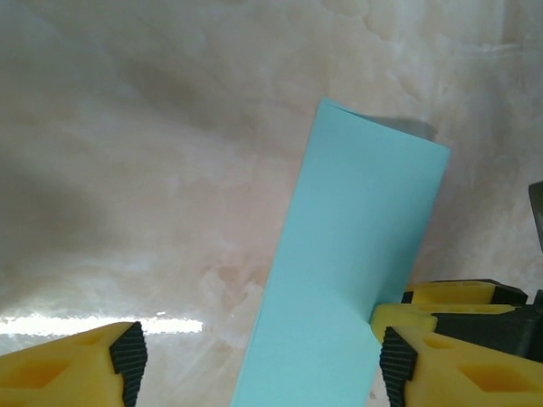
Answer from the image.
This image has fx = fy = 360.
The photo places the spot at pixel 323,187 at a depth of 16.3 centimeters.
The distance between the lens and the spot at pixel 408,41 is 17.1 centimeters.
The z-distance from the camera to the spot at pixel 187,270 is 13.2 centimeters.
The direct distance between the spot at pixel 187,270 and the spot at pixel 75,142 works out to 5.9 centimeters.
From where the picture was taken, the spot at pixel 500,212 is about 29.2 centimeters away.
The z-distance from the camera to the spot at pixel 506,334 is 14.7 centimeters.
Of the spot at pixel 489,376 and the spot at pixel 75,142, the one farther from the camera is the spot at pixel 75,142.
